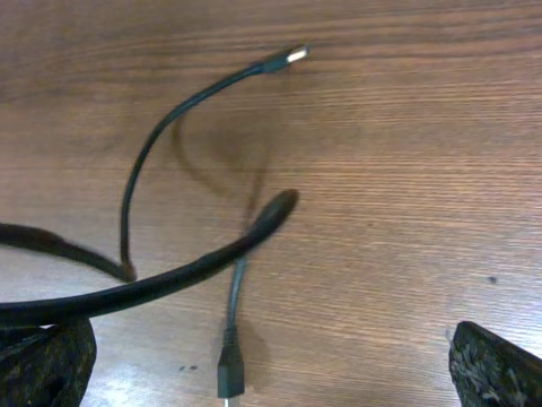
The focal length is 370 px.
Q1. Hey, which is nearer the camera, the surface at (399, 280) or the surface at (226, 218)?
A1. The surface at (399, 280) is closest.

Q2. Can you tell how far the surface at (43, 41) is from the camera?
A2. The camera is 327 mm from the surface at (43, 41).

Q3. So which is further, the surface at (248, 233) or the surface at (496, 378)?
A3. The surface at (248, 233) is further.

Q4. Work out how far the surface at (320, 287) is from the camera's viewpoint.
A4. The camera is 243 mm from the surface at (320, 287).

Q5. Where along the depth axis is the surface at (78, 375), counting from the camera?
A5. It's 88 mm away.

